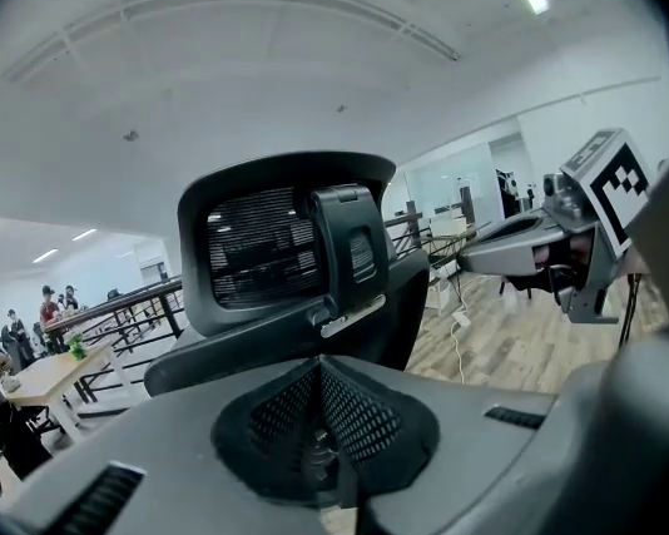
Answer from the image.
Would you say the point at column 431, row 114 sits under 1.6m away from the camera? Return a boolean.
Answer:
false
Estimate how far the point at column 400, row 152 lies from the point at column 226, row 107 in the physical scene.
Answer:
~3.13m
How far does the point at column 431, row 114 sit from the point at column 209, row 135?
Answer:
~3.71m
